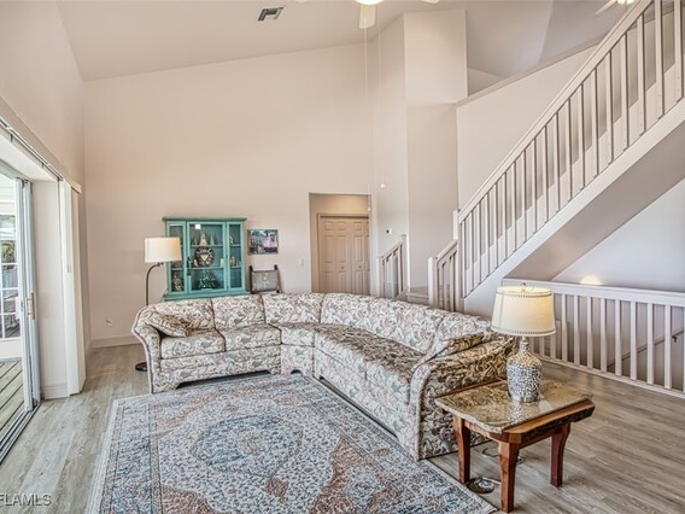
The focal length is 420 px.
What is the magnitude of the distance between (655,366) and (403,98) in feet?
16.6

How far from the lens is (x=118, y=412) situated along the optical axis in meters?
3.61

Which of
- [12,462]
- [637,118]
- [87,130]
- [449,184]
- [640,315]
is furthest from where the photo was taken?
[449,184]

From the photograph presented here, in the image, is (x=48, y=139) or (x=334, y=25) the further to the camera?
(x=334, y=25)

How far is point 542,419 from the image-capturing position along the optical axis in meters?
2.11

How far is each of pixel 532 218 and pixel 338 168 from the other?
3.99 metres

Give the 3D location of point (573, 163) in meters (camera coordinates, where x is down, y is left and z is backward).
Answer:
(-0.88, -2.18, -3.91)

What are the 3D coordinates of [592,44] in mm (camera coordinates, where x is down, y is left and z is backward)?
(-2362, -2779, -4600)

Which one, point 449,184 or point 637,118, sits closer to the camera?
point 637,118

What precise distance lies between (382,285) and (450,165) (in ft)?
7.61

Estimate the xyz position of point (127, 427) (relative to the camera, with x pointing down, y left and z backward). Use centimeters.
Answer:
(130, 164, -326)

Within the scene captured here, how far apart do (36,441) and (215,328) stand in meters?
1.88

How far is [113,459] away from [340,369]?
178cm

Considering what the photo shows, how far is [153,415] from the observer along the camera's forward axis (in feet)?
11.4

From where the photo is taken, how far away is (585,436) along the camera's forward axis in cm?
283

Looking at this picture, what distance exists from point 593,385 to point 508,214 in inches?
74.6

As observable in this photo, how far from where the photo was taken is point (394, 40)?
699 cm

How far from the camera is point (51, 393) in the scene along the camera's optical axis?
13.0 feet

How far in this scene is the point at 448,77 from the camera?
6.99m

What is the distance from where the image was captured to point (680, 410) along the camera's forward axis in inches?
123

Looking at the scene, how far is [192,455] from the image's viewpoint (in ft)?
9.12

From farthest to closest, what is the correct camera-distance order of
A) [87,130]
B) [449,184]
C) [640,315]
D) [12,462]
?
[449,184] > [87,130] > [640,315] > [12,462]

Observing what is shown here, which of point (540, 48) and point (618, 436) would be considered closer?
point (618, 436)
